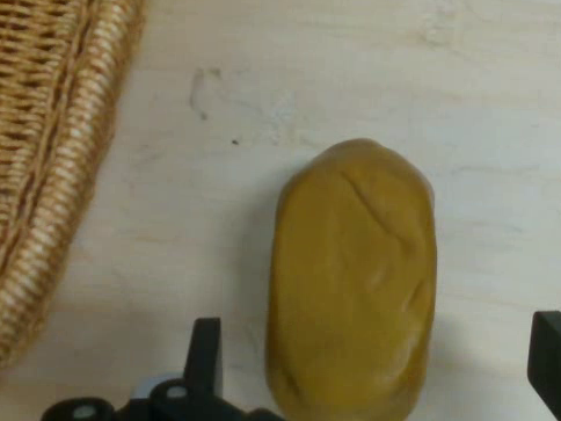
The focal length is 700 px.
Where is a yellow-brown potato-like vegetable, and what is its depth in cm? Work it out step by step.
Pixel: (354, 274)
Opposite edges: (270, 287), (433, 298)
Size in the image = √((433 − 270)² + (298 − 287)²) = 163 px
Actual size ≈ 4.5 cm
Distance from the camera = focal length × actual size ÷ size in the image = 700 × 4.5 ÷ 163 = 19.3 cm
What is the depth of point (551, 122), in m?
0.261
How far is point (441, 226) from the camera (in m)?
0.251
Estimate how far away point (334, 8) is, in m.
0.279
